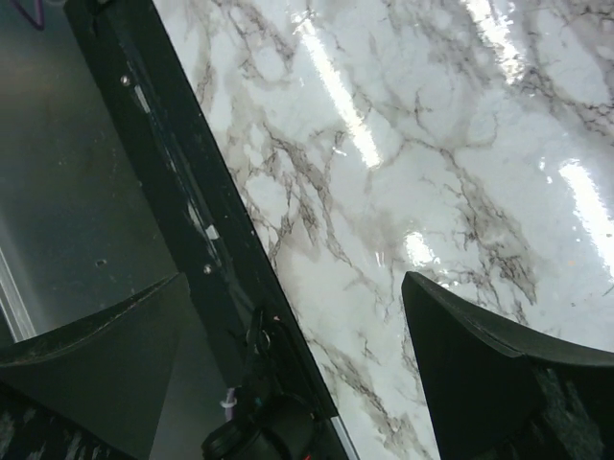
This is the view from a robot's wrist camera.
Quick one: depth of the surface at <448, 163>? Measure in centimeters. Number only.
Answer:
29.3
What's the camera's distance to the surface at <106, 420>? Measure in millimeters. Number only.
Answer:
90
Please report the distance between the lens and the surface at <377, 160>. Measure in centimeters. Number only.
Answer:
31.8
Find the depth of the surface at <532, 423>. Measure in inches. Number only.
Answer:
2.5
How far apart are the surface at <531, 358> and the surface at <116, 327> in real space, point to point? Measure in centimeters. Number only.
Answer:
9.3
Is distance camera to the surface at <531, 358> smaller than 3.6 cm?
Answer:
No.
